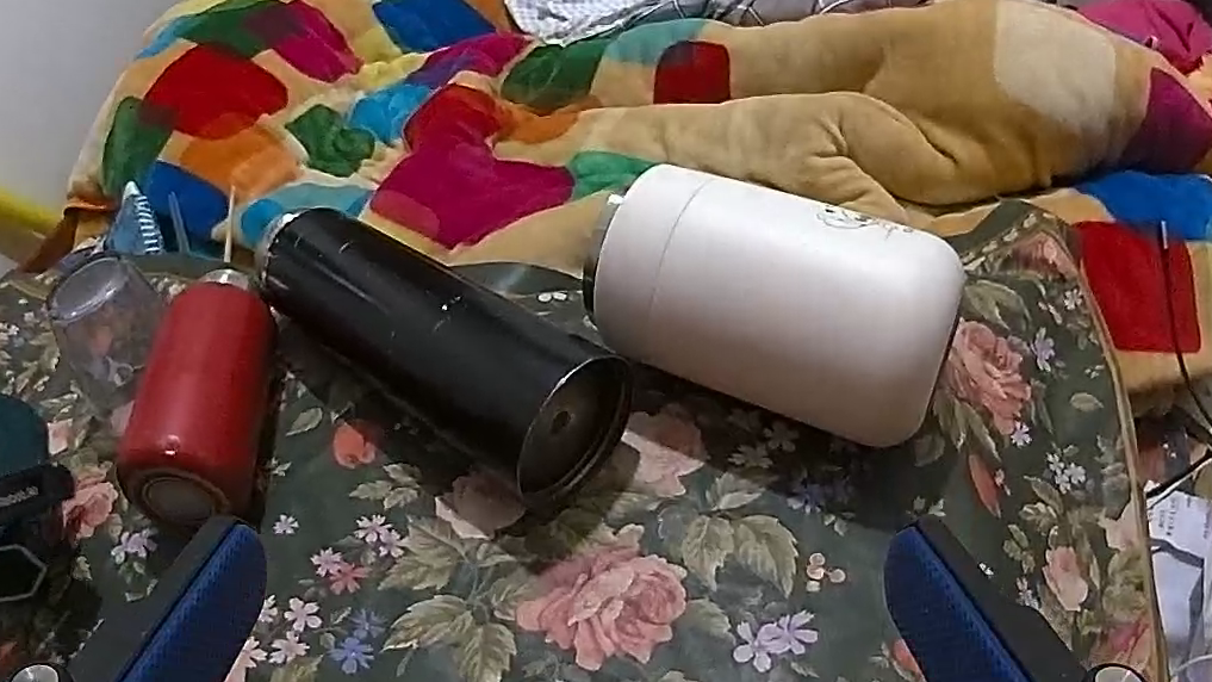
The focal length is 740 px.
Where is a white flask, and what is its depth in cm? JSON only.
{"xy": [806, 310], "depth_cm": 23.7}
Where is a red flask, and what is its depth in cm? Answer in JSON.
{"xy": [190, 445], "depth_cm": 25.3}
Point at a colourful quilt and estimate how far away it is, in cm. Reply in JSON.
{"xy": [389, 100], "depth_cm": 81.6}
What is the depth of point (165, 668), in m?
0.077
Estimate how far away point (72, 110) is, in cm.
135.9
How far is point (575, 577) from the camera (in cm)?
24.9
